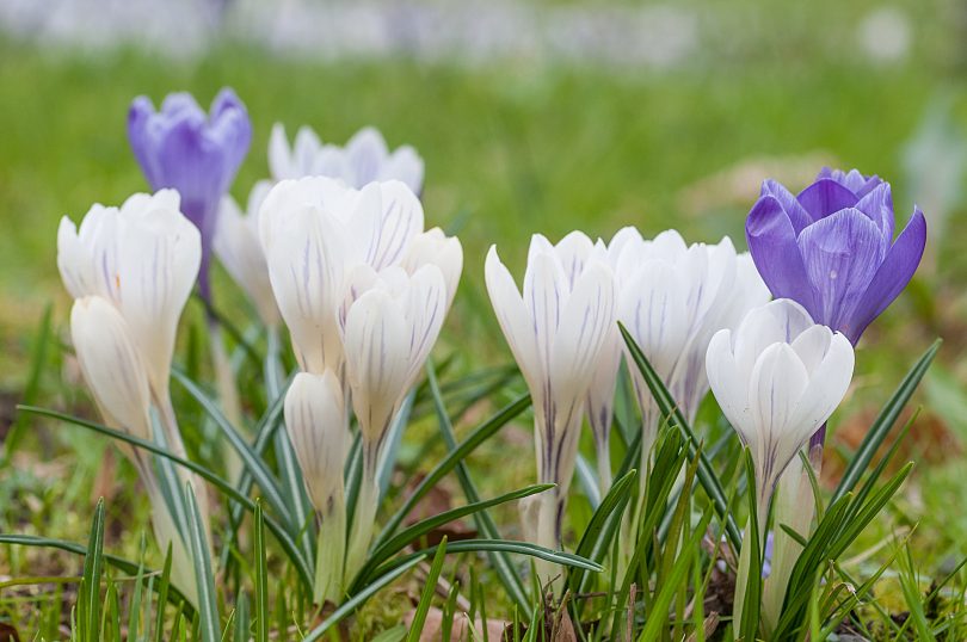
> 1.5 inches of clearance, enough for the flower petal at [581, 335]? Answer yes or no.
Yes.
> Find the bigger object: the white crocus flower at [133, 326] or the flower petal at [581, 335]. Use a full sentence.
Comparing the white crocus flower at [133, 326] with the flower petal at [581, 335] by longest dimension, the larger is the white crocus flower.
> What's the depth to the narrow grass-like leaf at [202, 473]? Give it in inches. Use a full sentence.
The distance from the camera to the narrow grass-like leaf at [202, 473] is 17.0 inches.
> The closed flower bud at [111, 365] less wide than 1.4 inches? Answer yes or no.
Yes.
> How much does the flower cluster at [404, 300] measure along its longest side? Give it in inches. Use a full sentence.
A ruler laid along the flower cluster at [404, 300] would read about 7.6 inches.
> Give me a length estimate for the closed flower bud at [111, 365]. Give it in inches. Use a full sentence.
End to end, the closed flower bud at [111, 365] spans about 1.5 inches.
